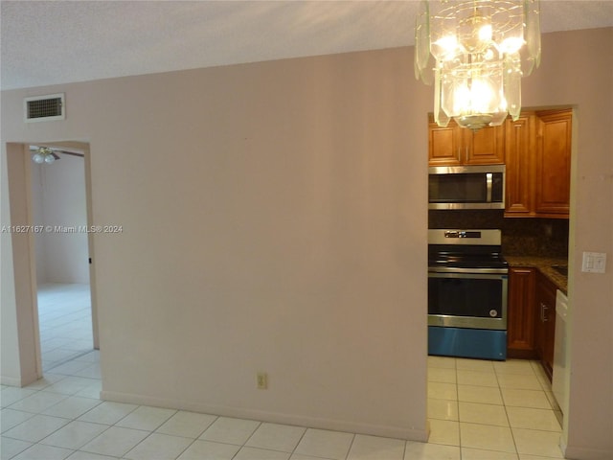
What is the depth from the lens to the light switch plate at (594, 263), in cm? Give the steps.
Opposite edges: (581, 262), (606, 262)
Real span parallel to the image plane: about 13.2 cm
Span in pixels = 606 - 581 = 25 px
Focal length: about 430 px
Distance from the camera = focal length * real span / span in pixels = 430 * 13.2 / 25 = 227.0 cm
